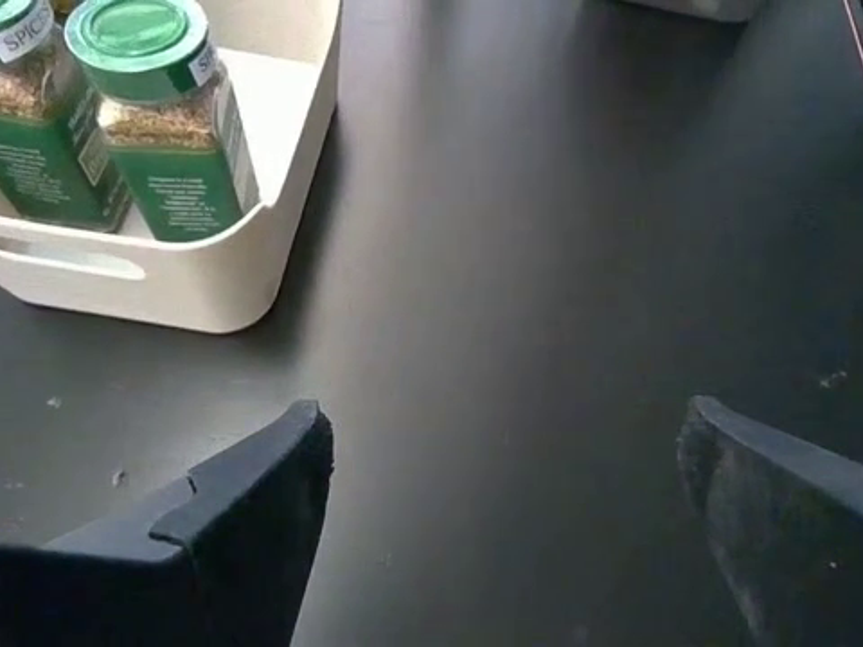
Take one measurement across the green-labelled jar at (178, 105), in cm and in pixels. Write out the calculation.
True size ≈ 4.8 cm
Edges: (104, 135), (230, 86)
Apparent size = √((230 − 104)² + (135 − 86)²) = 135 px
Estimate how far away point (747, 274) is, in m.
0.328
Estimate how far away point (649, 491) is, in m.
0.263
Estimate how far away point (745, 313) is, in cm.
31.6
